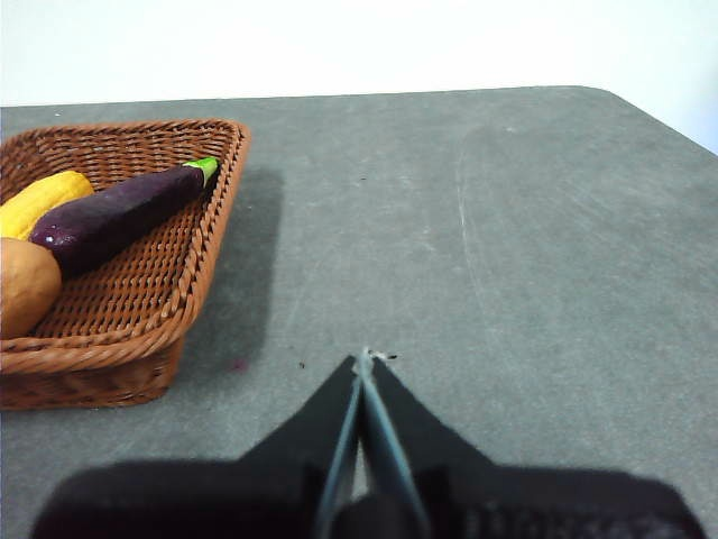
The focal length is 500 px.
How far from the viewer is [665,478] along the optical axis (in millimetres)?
233

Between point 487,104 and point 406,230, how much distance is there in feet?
1.132

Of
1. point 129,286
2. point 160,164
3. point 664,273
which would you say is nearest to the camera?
point 129,286

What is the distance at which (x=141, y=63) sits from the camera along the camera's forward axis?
66.6 centimetres

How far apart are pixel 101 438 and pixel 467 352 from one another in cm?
19.9

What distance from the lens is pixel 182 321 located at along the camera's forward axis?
0.230 meters

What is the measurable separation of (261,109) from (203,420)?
0.491 metres

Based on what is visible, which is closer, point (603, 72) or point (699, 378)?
point (699, 378)

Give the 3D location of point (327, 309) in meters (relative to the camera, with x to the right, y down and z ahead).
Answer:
(-0.027, 0.027, 0.331)

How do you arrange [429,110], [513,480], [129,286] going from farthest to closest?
1. [429,110]
2. [129,286]
3. [513,480]

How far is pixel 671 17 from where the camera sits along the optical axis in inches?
27.32

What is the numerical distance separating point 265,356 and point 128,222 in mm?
140

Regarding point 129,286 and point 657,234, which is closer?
point 129,286

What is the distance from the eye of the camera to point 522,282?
1.156 ft

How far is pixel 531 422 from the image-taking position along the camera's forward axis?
258mm

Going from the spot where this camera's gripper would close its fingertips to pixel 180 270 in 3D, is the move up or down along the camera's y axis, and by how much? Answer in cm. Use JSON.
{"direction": "up", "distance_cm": 2.4}

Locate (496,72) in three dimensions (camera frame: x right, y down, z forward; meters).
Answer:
(0.181, -0.276, 0.717)

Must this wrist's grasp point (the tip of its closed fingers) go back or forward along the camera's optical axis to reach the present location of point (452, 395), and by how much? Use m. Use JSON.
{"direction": "forward", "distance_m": 0.138}

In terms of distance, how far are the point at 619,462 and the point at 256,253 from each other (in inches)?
10.64

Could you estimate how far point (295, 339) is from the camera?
0.308m

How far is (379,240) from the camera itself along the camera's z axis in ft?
1.305

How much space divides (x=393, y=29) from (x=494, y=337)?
513mm

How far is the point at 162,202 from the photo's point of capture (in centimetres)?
37.6

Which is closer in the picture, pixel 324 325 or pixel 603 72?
pixel 324 325

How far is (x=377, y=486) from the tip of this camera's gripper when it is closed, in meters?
0.035

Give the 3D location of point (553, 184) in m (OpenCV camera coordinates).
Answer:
(0.174, -0.078, 0.475)

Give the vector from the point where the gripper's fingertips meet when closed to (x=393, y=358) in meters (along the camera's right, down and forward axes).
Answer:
(0.015, 0.027, 0.161)
